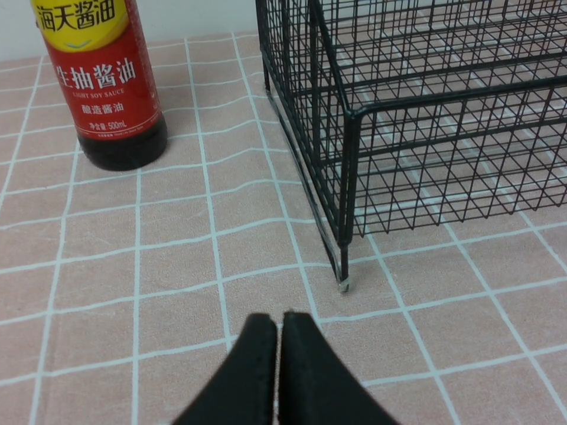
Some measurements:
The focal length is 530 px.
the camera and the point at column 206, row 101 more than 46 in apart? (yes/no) No
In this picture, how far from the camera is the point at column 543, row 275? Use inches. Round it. 13 in
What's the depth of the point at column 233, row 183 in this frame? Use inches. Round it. 16 in
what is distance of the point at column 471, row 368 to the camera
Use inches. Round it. 11 in
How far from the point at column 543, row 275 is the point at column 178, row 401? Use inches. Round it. 9 in
